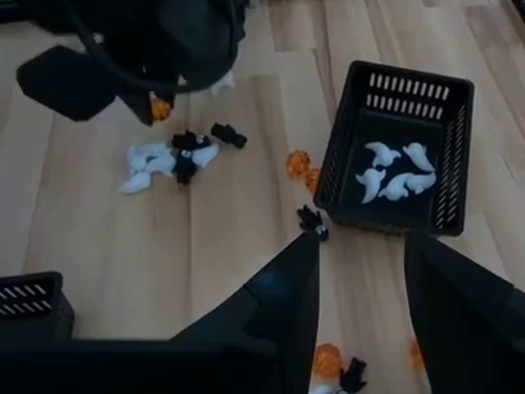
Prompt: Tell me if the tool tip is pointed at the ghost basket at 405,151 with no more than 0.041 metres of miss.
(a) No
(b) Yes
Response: a

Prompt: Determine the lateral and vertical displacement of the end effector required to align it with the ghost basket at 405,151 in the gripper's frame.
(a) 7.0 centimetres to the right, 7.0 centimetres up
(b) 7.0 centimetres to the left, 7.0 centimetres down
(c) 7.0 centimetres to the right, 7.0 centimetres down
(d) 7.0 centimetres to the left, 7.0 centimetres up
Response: c

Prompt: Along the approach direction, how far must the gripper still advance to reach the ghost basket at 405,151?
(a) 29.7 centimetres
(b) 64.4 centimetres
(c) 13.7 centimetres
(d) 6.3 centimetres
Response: a

